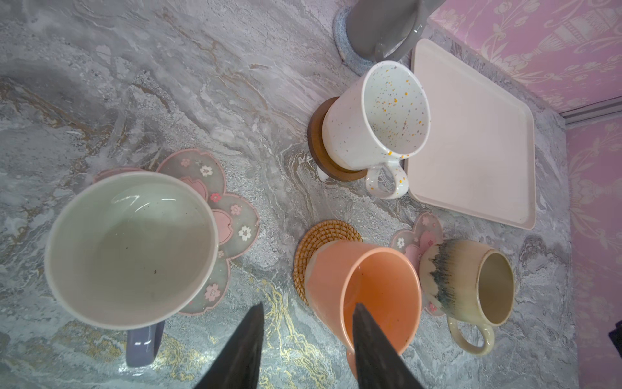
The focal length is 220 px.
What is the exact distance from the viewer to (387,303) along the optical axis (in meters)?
0.233

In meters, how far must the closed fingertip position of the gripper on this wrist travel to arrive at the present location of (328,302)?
0.108

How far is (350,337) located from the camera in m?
0.199

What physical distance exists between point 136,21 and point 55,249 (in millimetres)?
218

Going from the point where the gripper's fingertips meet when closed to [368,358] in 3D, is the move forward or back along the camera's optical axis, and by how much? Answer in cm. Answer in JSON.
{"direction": "back", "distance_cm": 2.3}

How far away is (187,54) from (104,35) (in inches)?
2.74

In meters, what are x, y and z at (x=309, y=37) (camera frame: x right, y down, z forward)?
(0.001, -0.197, 0.301)

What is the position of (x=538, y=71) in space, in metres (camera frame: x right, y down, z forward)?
(0.549, -0.265, 0.520)

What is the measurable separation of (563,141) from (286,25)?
0.794 metres

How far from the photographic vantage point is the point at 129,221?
0.665 feet

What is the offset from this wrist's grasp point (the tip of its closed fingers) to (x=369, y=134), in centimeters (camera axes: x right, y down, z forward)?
(5.6, -9.8, 10.4)

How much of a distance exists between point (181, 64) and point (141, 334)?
9.24 inches

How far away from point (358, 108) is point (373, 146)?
0.036 m

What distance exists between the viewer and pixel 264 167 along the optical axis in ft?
0.854

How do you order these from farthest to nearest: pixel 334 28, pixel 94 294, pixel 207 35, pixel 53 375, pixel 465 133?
pixel 465 133
pixel 334 28
pixel 207 35
pixel 53 375
pixel 94 294

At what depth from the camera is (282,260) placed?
0.849 feet

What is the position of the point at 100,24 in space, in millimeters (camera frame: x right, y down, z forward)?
(-199, -149, 208)

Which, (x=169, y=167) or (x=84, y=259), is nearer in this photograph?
(x=84, y=259)

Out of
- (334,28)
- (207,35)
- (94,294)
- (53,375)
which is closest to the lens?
(94,294)

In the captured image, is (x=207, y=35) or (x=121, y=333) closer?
(x=121, y=333)

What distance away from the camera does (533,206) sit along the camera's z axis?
48.2cm

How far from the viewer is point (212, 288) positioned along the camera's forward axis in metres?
0.226

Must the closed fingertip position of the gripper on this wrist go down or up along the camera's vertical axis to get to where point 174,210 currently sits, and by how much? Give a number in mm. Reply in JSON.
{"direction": "up", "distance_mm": 32}

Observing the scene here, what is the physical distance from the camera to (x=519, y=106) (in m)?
0.503

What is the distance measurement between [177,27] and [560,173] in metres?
0.878

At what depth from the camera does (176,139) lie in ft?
0.741
